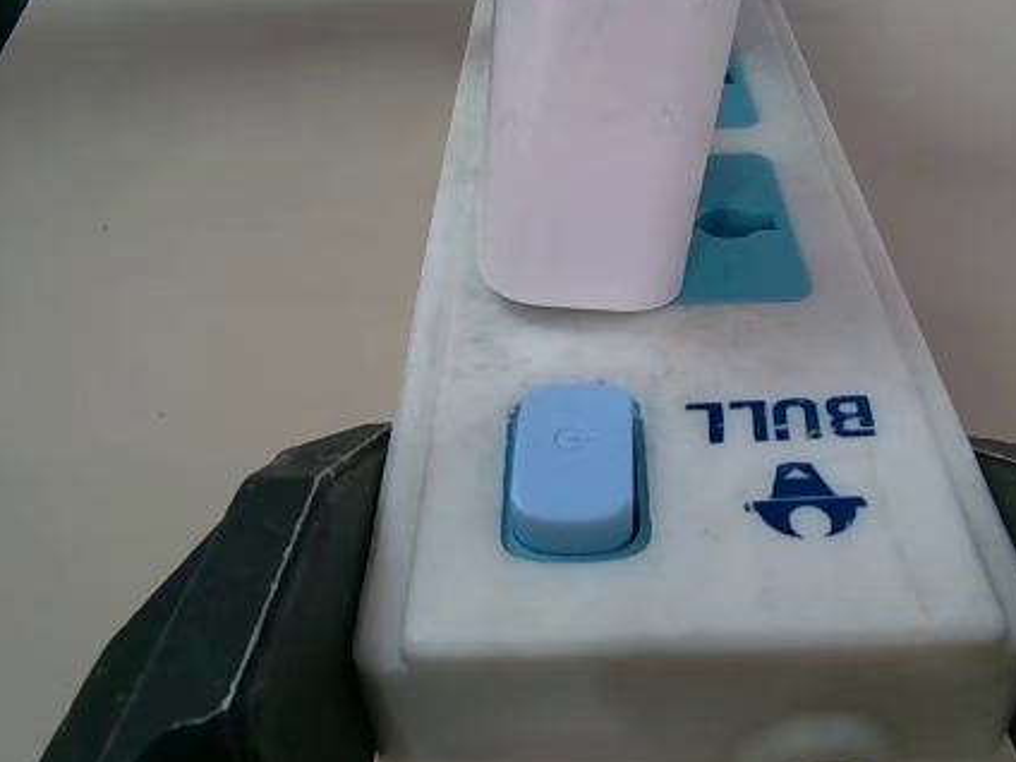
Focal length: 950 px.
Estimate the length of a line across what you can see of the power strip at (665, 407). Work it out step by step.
Real span ≈ 5.5 cm
Edge pixels: (408, 363), (973, 461)
Span in the image = √((973 − 408)² + (461 − 363)²) = 573 px
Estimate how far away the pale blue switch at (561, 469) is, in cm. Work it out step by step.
Real span ≈ 1.0 cm
Edge pixels: (511, 469), (633, 469)
Span in the image = 633 − 511 = 122 px
Distance from the camera = focal length × real span / span in the image = 950 × 1.0 / 122 = 7.8 cm
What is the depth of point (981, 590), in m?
0.07
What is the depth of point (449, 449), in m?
0.09
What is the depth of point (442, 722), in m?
0.07
